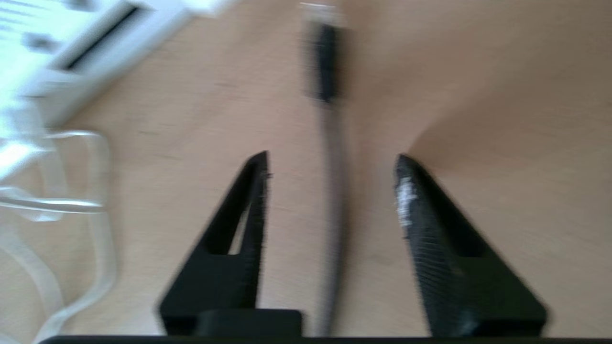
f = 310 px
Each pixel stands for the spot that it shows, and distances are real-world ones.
The Euclidean distance from the spot at (265, 55) to the spot at (137, 281) measures 5.9 inches.
Measured from the camera, the closer of the spot at (298, 75) and the spot at (543, 149) is the spot at (543, 149).
The distance of the spot at (298, 75) from the spot at (316, 103) is about 0.7 inches.
